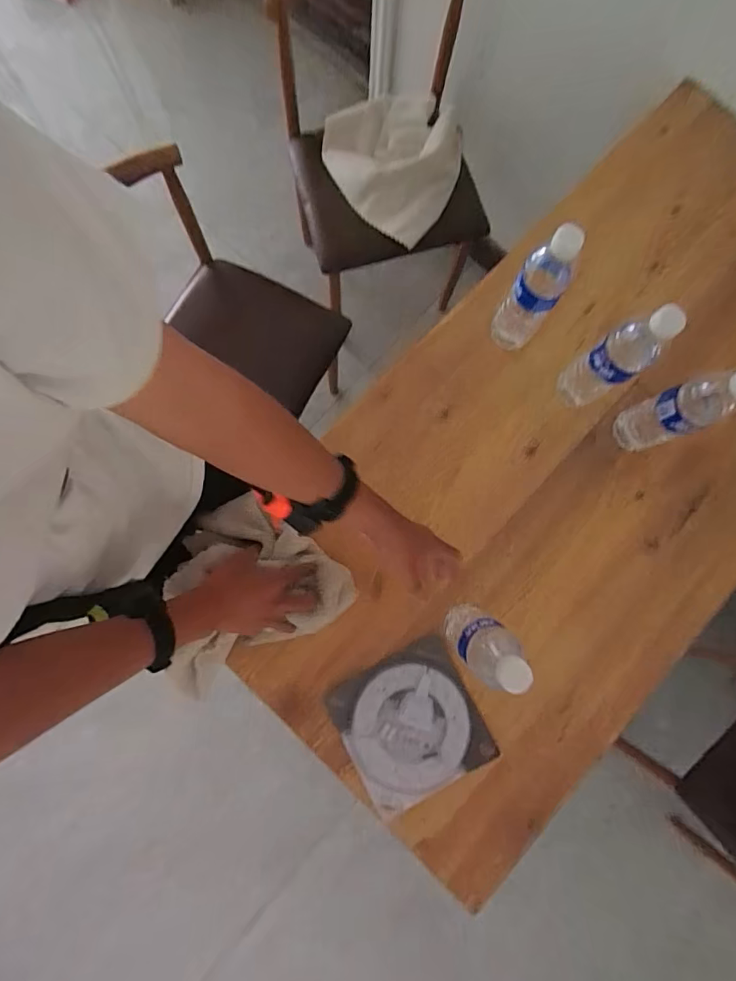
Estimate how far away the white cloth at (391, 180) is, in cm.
106.0
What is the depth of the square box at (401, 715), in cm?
63.7
